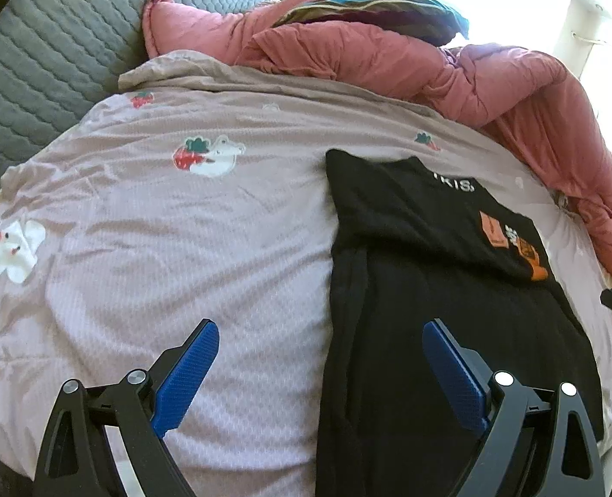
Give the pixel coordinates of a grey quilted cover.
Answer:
[48,55]

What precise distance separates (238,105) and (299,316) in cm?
41.3

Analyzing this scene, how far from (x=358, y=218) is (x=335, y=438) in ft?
0.646

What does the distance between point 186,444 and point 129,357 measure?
6.6cm

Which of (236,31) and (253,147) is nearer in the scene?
(253,147)

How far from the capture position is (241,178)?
300 millimetres

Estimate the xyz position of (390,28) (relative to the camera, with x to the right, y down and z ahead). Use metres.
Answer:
(0.203, -0.557, 0.471)

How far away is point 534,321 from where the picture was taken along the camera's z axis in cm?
22.1

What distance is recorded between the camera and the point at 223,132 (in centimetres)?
34.8

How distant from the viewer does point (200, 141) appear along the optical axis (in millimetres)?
328

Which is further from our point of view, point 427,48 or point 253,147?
point 427,48

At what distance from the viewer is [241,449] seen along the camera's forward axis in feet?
0.391

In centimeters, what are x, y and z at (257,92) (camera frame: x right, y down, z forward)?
(-10.3, -32.4, 47.9)

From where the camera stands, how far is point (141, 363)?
0.133 metres

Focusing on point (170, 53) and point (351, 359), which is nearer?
point (351, 359)

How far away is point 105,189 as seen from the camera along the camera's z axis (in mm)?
247

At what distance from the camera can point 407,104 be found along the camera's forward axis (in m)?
0.506

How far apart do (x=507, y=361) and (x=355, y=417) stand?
0.166m

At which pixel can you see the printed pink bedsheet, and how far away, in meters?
(169, 236), 0.220 meters
